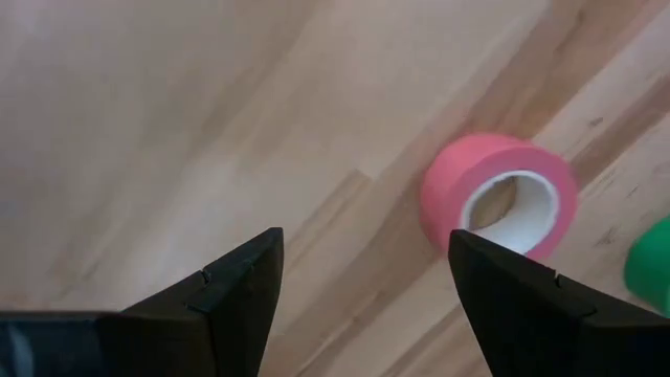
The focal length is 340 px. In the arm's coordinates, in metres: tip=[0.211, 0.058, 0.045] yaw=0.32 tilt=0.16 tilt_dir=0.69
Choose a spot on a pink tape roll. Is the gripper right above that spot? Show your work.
Pink tape roll: at (487, 157)
Where the gripper would land: (343, 201)
Gap right in the image ≈ 0.055 m
Gap up in the image ≈ 0.023 m
Image right, in the arm's axes = (cos(yaw), sin(yaw)) = (cos(0.32), sin(0.32)) = (0.949, 0.315)
Image up, in the arm's axes = (-sin(yaw), cos(yaw)) = (-0.315, 0.949)
Move = gap right · image right + gap up · image up = 0.055 · (0.949, 0.315) + 0.023 · (-0.315, 0.949) = (0.045, 0.039) m
Goal = tip + move = (0.211, 0.058) + (0.045, 0.039) = (0.256, 0.097) m
Distance to move = √(0.045² + 0.039²) = 0.060 m
Lined up (within 0.02 m)? 0.060 ≥ 0.02, so no
